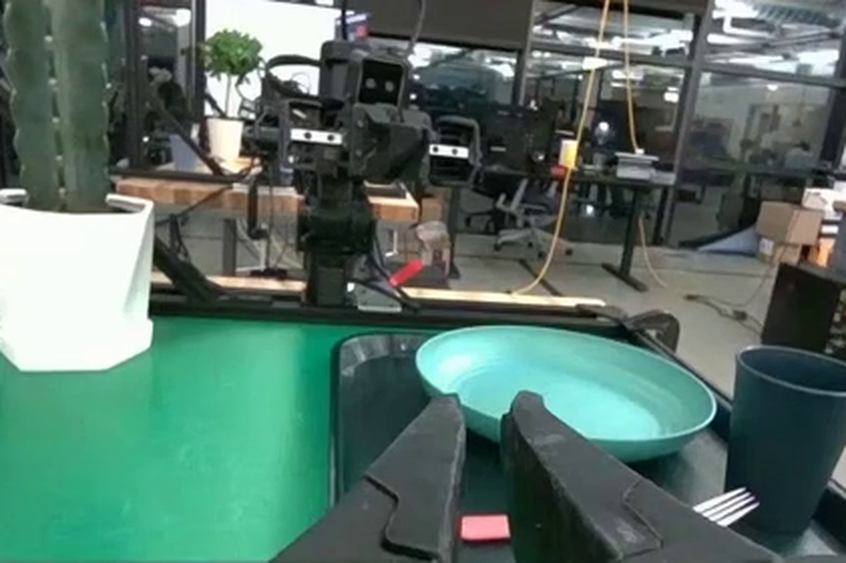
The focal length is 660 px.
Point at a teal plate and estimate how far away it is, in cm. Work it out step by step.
Position in the image: (636, 405)
Edge pixels: (418, 369), (714, 414)
Size in pixels = sqrt((714 - 418)^2 + (414 - 369)^2) = 299 px
Real size: about 24.2 cm
Distance from the camera = focal length * real size / size in pixels = 660 * 24.2 / 299 = 53.4 cm
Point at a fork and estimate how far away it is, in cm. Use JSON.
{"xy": [734, 501], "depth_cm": 42.6}
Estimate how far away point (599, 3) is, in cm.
482.1
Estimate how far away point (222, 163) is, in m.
2.002
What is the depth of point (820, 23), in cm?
512.1
